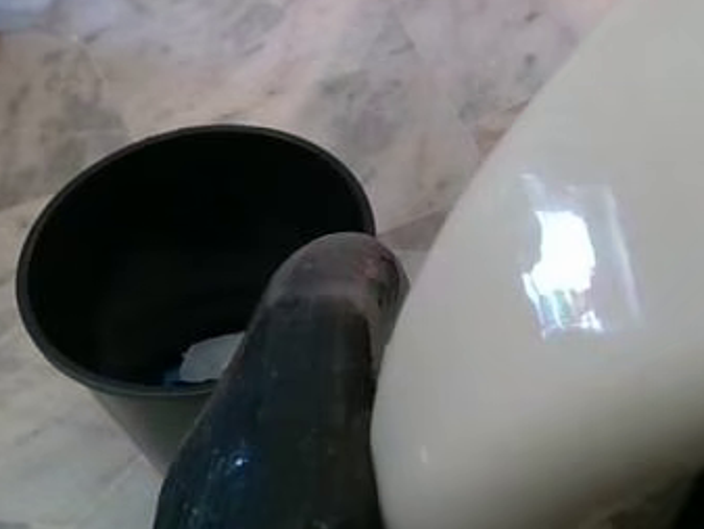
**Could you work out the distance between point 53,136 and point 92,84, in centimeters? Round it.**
approx 12 centimeters

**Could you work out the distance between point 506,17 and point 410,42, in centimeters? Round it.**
approx 15 centimeters

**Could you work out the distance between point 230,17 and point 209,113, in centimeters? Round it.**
approx 23 centimeters

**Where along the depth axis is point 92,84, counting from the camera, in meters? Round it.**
Estimated at 1.25 meters.

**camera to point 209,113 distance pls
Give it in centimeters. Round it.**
About 119 centimeters.

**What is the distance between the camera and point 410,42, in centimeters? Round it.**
It's 125 centimeters away.

